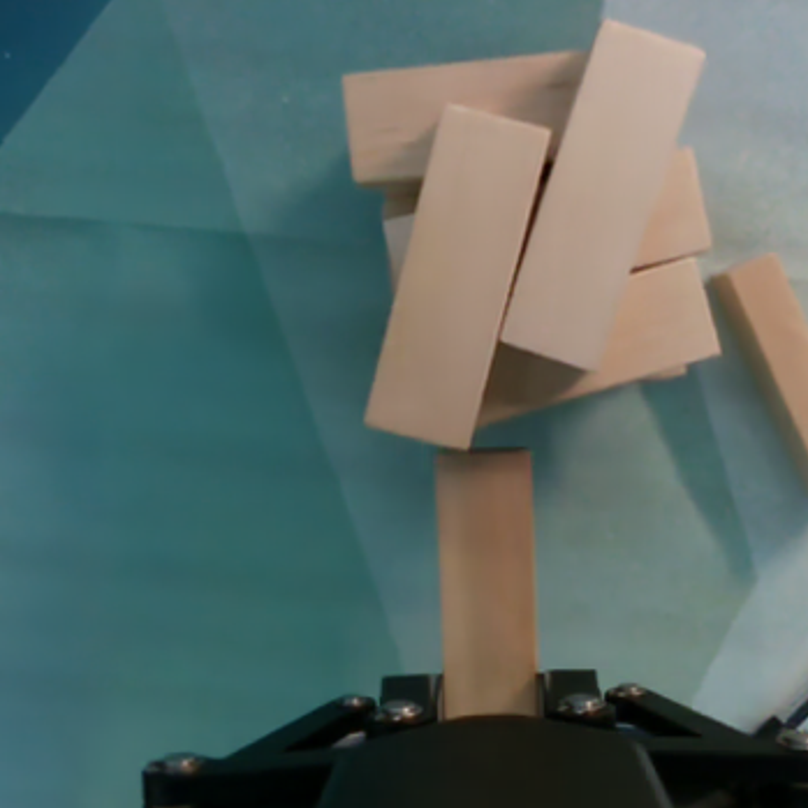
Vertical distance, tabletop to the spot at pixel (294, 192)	0.0 inches
